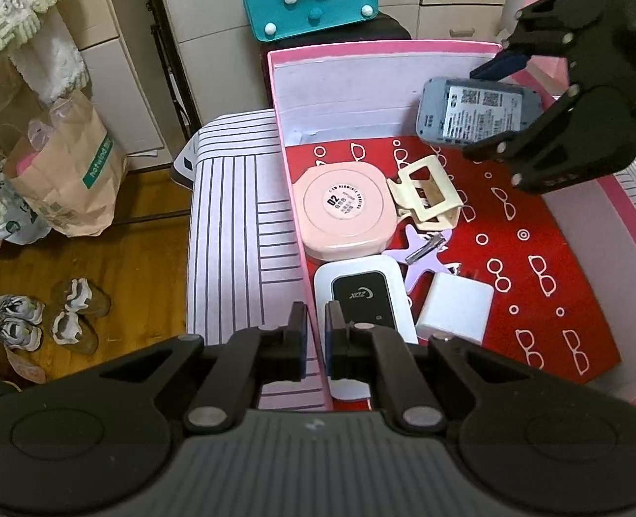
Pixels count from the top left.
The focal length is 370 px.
distance from camera to the spot at x=348, y=253, in mm? -> 253
What's the as-the-crow-flies distance from the white charger seen at x=453, y=312 to the pink box seen at x=357, y=98, in mm? -> 197
What distance is the spot at x=481, y=235 from the camera at, in mm? -> 264
In the actual world, the pink round case seen at x=347, y=212 is how far from the purple star clip seen at x=421, y=251, in mm? -> 59
